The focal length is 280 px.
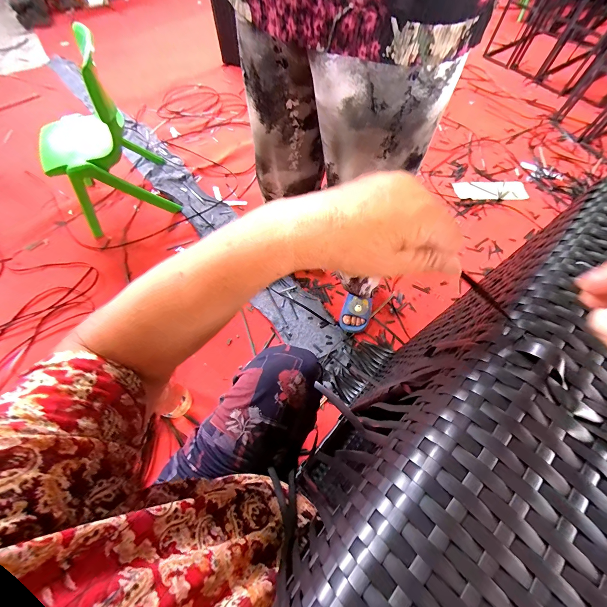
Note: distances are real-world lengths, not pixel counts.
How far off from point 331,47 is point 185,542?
1.652ft

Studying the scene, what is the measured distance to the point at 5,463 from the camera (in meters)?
0.15

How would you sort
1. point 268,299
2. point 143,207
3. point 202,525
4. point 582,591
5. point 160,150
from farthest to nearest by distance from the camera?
point 160,150
point 143,207
point 268,299
point 202,525
point 582,591

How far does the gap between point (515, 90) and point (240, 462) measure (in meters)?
2.27

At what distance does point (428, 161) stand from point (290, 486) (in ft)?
4.66

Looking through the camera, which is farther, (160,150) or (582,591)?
(160,150)

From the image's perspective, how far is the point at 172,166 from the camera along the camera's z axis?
4.113 feet

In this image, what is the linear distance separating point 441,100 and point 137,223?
3.688 feet

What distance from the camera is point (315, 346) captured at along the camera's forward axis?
2.982 ft

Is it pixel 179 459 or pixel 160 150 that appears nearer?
pixel 179 459

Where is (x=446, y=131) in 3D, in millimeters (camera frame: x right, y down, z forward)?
(712, -855, 1392)

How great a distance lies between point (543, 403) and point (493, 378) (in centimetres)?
3.0

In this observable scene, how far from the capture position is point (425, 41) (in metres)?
0.33

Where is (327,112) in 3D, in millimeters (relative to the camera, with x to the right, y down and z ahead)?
(34, -268, 394)

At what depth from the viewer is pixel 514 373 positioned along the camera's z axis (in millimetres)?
191

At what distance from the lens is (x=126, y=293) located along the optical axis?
0.23m

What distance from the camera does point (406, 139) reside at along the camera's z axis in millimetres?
442

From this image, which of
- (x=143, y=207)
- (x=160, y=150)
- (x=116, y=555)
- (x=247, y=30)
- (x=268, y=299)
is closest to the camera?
(x=116, y=555)

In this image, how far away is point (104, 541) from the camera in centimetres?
17.0

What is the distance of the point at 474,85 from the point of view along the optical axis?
62.13 inches

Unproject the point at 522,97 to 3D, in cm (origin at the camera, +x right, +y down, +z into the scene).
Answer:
(123.1, -115.2, 156.8)

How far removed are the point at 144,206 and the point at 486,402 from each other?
51.06 inches

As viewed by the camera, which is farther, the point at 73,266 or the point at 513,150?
the point at 513,150
